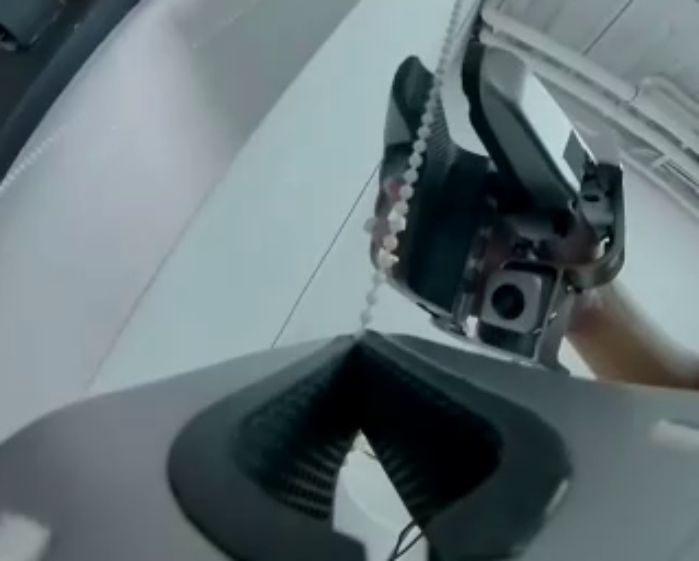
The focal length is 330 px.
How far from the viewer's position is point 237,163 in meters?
0.24

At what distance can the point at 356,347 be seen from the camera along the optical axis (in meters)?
0.11

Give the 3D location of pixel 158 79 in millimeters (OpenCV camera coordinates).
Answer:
(-178, -170, 238)

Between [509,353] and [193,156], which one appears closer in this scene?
[509,353]

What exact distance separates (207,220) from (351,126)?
29.9 cm

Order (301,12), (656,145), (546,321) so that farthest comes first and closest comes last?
(656,145) > (301,12) > (546,321)

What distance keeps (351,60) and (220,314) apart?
1.190 feet

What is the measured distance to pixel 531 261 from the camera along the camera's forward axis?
163 mm

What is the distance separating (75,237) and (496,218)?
32.6 centimetres

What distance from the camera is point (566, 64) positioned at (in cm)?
128.9

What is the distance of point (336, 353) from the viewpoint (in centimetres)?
10.6

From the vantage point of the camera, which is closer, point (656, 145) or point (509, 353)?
point (509, 353)

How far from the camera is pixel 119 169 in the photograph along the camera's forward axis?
24.0 centimetres

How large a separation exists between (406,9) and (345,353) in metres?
0.45

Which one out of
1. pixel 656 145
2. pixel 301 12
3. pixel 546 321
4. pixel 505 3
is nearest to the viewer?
pixel 546 321

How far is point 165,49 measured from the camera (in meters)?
0.24

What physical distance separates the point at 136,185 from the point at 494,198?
26.7 centimetres

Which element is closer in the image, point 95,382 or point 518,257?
point 518,257

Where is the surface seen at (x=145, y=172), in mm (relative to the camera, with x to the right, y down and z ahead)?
(-170, -80, 239)

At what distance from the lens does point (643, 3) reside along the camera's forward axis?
0.93 meters

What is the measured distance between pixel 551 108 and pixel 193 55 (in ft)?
0.96

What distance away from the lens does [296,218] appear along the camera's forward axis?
0.50 m

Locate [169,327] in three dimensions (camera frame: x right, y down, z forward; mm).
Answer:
(-175, 53, 317)
